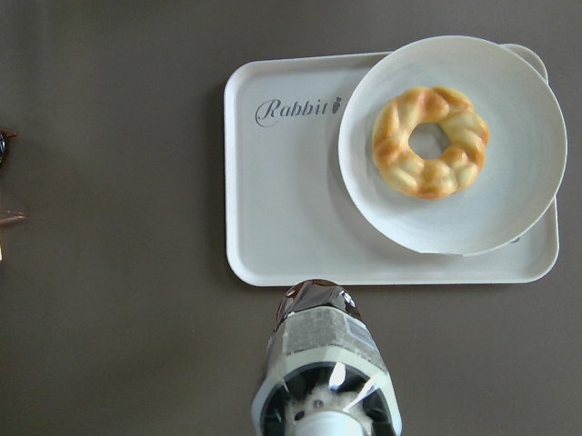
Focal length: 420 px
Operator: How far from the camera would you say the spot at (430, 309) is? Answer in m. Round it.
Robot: About 0.40 meters from the camera.
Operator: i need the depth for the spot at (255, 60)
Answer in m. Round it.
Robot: 0.43 meters or so.
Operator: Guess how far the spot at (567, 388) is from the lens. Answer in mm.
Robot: It's about 381 millimeters away.
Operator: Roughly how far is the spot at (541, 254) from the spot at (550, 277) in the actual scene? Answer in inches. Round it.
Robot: Roughly 1 inch.
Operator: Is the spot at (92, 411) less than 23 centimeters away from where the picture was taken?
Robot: No.
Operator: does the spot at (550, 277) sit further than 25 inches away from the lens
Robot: No.
